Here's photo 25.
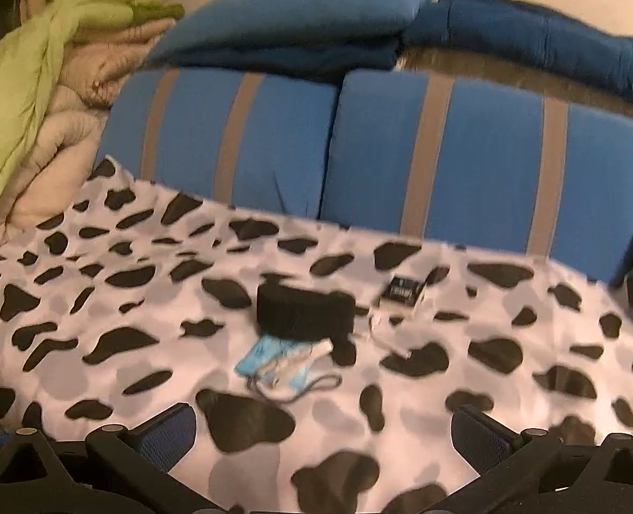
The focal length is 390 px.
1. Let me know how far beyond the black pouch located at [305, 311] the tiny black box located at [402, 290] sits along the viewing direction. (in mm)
109 mm
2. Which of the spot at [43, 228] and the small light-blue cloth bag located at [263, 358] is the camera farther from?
the spot at [43, 228]
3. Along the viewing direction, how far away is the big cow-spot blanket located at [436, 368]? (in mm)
409 mm
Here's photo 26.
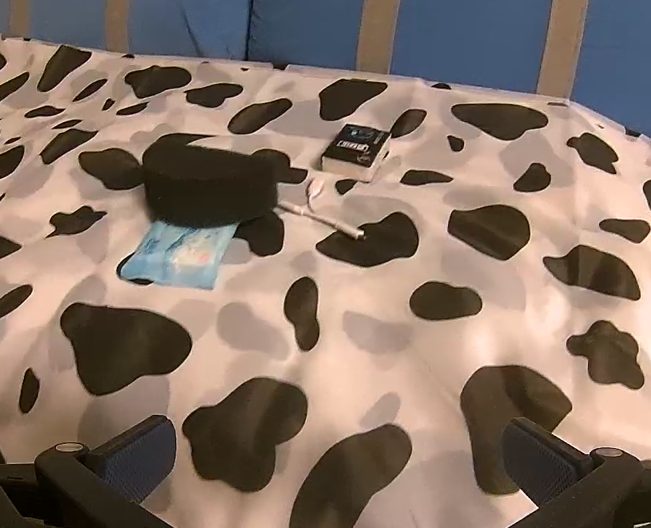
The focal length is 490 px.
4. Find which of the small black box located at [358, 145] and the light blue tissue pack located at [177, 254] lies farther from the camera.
the small black box
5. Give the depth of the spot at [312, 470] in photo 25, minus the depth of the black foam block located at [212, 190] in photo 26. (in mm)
-87 mm
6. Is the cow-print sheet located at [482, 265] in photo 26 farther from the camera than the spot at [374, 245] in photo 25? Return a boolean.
false
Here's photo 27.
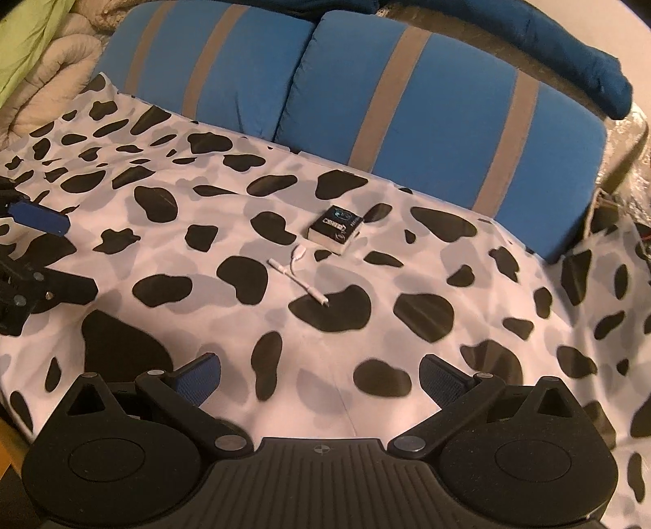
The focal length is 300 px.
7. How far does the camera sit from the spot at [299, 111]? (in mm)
495 mm
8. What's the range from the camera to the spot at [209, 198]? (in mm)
389 mm
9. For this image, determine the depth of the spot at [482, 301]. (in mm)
336 mm
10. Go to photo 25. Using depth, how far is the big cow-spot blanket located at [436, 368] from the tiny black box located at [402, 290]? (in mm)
152 mm
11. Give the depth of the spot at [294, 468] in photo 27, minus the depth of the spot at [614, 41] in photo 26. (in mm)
-420 mm
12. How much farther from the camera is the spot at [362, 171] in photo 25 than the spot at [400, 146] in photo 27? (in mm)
245 mm
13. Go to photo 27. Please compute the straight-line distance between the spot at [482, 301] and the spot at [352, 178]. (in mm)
288 mm
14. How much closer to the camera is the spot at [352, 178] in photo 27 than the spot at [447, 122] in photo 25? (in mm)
132 mm
